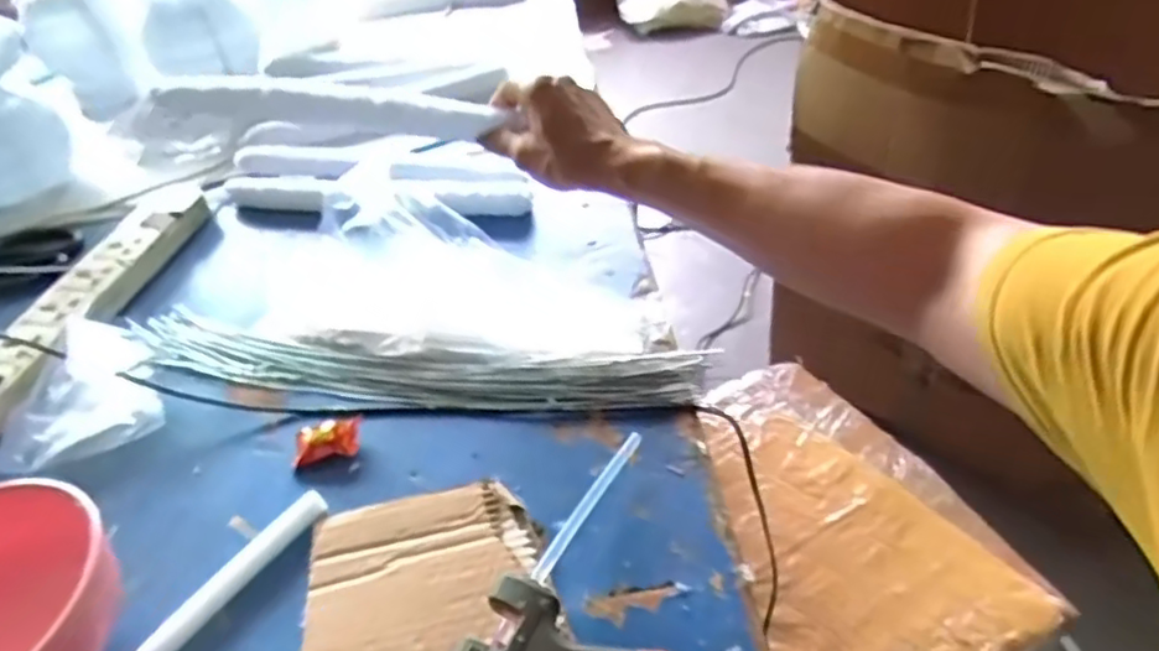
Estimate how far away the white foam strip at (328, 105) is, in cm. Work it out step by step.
Edge pixels: (152, 88), (507, 122)
Actual size ~ 27.0 cm
Apparent size = sqrt((507 - 152)**2 + (122 - 88)**2) = 357 px
Focal length ~ 750 px
Distance from the camera = focal length * actual size / apparent size = 750 * 27.0 / 357 = 56.7 cm
